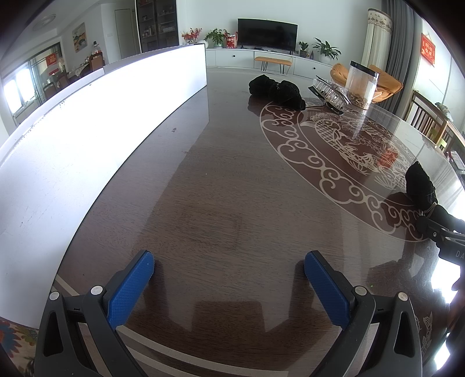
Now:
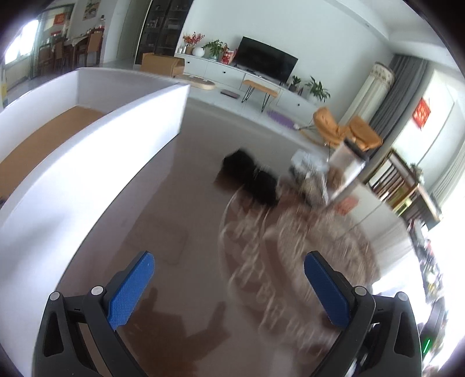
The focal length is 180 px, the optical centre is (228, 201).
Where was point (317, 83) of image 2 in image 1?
[324, 42]
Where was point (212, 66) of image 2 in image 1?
[220, 53]
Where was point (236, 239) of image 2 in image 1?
[276, 125]
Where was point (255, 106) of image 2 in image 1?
hidden
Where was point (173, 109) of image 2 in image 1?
[198, 59]
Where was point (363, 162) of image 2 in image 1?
[374, 76]
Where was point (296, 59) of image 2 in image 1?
[295, 26]
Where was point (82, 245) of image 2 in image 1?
[136, 149]
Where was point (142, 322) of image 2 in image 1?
[194, 185]
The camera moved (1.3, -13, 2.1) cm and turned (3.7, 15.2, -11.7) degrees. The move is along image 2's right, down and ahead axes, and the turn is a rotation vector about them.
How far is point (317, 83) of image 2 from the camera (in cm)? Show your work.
Same point in image 1: (324, 42)
Lens distortion: too large to triangulate
Depth ≈ 211.5 cm
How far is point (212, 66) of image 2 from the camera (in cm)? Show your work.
Same point in image 1: (220, 53)
Lens distortion: too large to triangulate
Depth ≈ 215.6 cm
